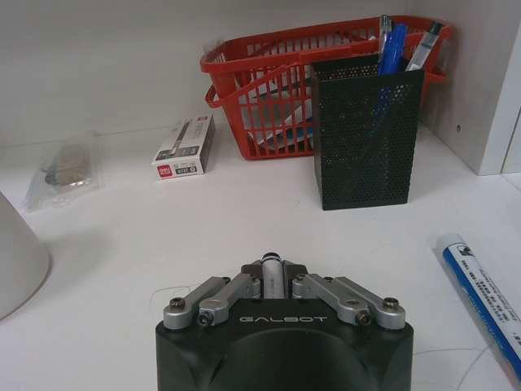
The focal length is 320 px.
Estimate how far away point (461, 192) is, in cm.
27.2
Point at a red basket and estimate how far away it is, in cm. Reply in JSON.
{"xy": [259, 72], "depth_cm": 31.1}
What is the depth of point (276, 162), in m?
0.37
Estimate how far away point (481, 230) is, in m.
0.23
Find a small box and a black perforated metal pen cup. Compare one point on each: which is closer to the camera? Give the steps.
Small box: pixel (181, 156), depth ≈ 36.4 cm
Black perforated metal pen cup: pixel (366, 110), depth ≈ 22.8 cm
Comparison: 22.8 < 36.4
Closer: black perforated metal pen cup
